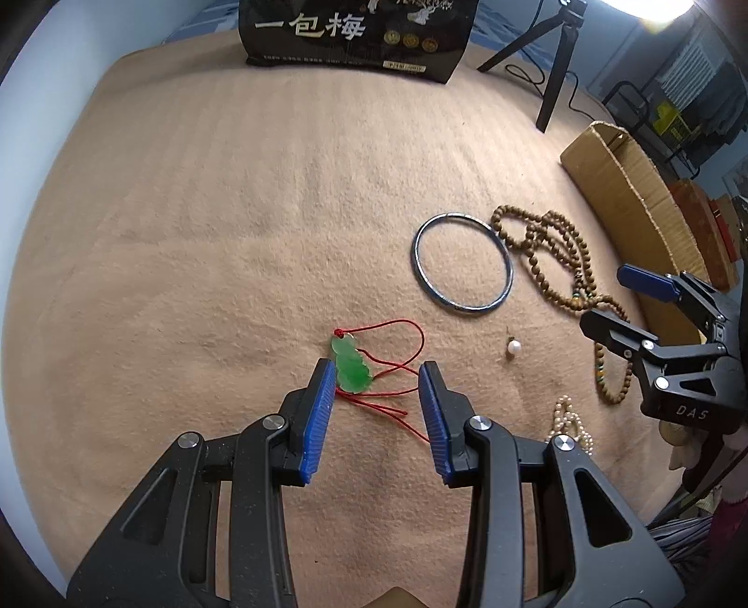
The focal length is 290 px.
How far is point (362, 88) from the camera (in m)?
0.220
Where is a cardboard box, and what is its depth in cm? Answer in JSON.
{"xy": [596, 174], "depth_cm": 20.2}
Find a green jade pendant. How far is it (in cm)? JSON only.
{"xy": [354, 376], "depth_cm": 13.9}
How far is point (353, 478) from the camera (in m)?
0.125
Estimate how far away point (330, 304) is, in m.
0.151
